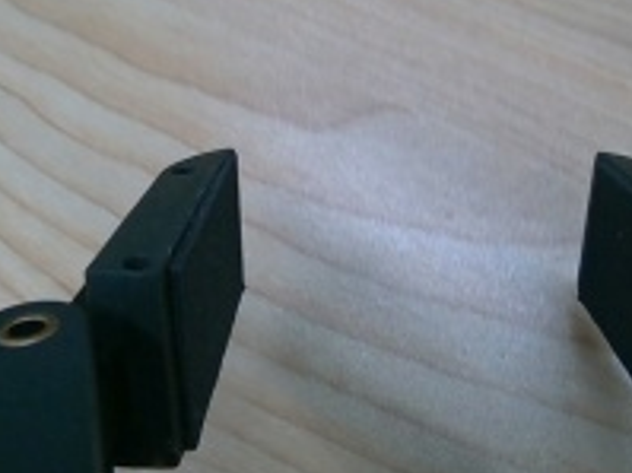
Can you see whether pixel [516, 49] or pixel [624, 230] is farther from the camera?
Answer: Pixel [516, 49]
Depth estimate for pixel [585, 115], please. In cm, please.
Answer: 12.7 centimeters
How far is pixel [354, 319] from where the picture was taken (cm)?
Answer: 11.8 centimeters
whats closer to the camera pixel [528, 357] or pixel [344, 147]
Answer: Pixel [528, 357]
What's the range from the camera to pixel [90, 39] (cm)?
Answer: 16.1 centimeters
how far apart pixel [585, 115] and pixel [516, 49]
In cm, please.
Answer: 2.1 centimeters
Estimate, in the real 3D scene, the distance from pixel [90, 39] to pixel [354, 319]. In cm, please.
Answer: 9.4 centimeters
